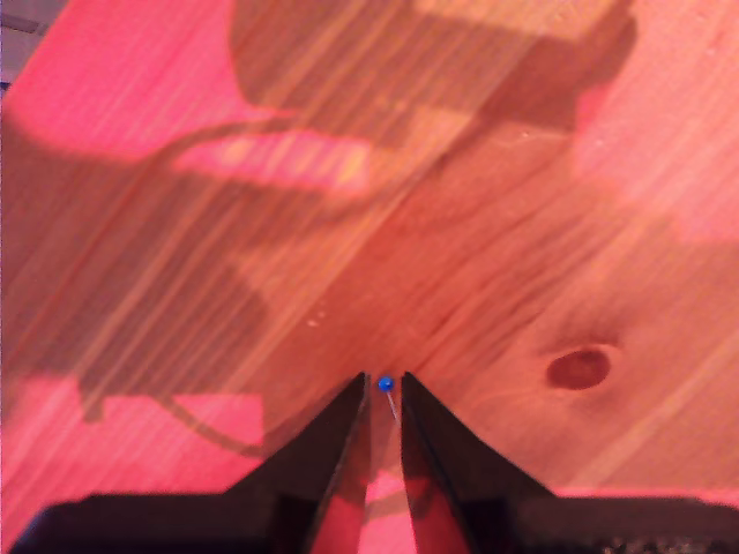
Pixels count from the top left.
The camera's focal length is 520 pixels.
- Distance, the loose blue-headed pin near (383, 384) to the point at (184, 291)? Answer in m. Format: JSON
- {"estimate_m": 0.056}
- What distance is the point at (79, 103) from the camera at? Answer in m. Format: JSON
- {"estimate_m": 0.121}
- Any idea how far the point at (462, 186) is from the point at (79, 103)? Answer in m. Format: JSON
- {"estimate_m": 0.092}
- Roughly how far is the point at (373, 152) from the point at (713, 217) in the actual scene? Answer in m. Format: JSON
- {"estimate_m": 0.085}
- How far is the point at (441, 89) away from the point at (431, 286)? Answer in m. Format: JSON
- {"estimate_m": 0.047}
